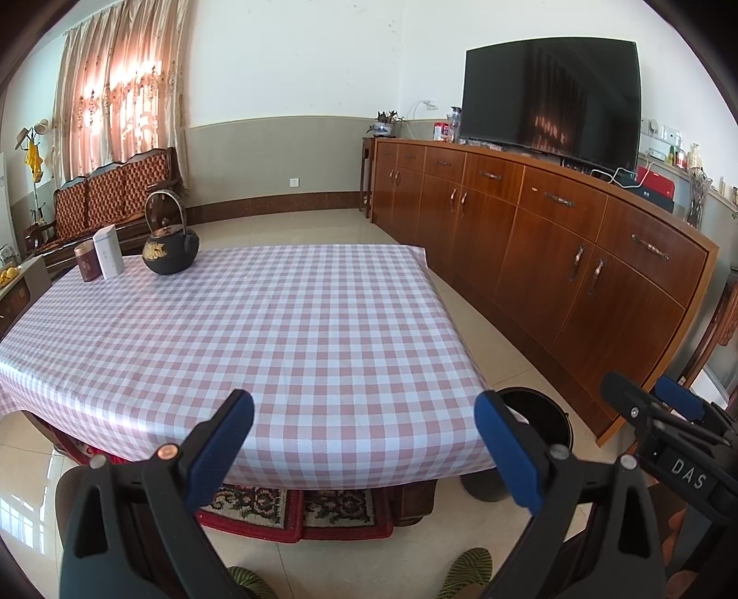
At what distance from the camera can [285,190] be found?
8.322ft

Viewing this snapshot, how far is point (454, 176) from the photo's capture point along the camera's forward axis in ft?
4.155

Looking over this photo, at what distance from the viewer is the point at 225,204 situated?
240.5 cm

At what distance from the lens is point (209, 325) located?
40.0 cm

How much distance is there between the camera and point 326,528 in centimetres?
44.4

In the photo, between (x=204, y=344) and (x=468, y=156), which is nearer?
(x=204, y=344)

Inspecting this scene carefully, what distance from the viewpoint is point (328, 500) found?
0.497 metres

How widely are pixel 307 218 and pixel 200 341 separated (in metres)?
2.321

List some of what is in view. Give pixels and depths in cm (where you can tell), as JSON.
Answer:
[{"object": "black kettle", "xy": [169, 251], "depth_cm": 50.0}, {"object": "table", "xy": [286, 332], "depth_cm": 39.6}, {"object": "dark tin", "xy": [88, 263]}, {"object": "white box", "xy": [109, 252]}]

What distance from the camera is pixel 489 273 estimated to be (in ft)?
3.888

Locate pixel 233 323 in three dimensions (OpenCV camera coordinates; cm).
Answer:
(-19.8, 1.5, 40.7)

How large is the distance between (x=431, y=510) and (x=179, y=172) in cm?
294.3

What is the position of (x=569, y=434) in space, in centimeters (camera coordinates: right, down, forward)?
(47.4, 27.3, 46.3)

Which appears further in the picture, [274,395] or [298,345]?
[298,345]

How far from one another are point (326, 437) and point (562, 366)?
0.984 m

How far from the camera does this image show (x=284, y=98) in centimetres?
198.3

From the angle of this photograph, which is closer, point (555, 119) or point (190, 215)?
point (555, 119)

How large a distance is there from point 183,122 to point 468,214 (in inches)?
102.52
